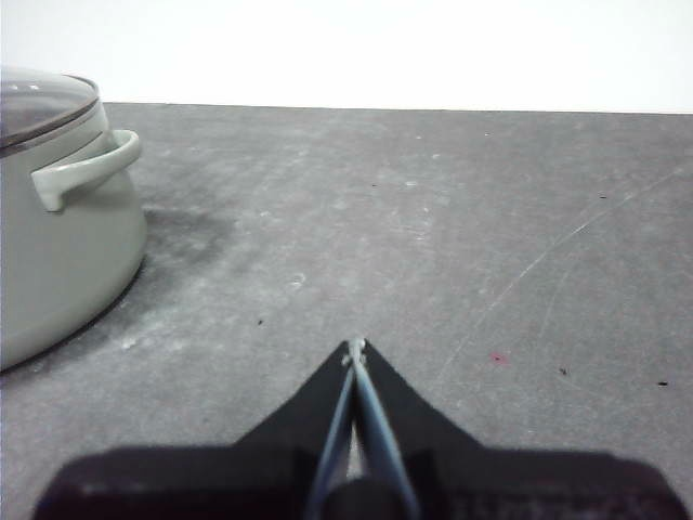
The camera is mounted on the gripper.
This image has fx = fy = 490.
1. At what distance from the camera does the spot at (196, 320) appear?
34.4 cm
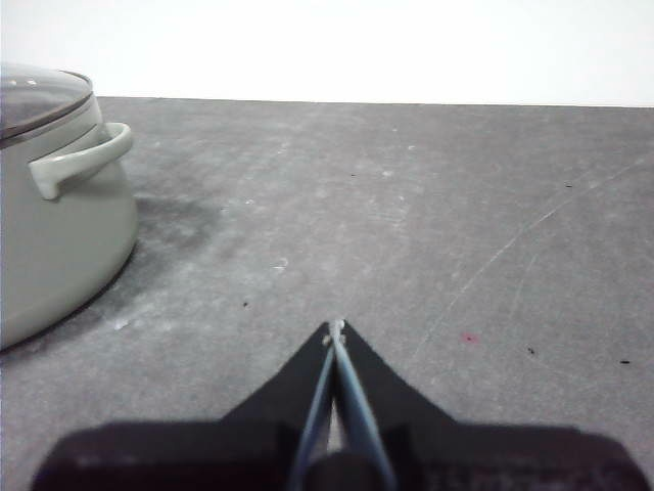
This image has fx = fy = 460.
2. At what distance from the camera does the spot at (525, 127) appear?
62.0 cm
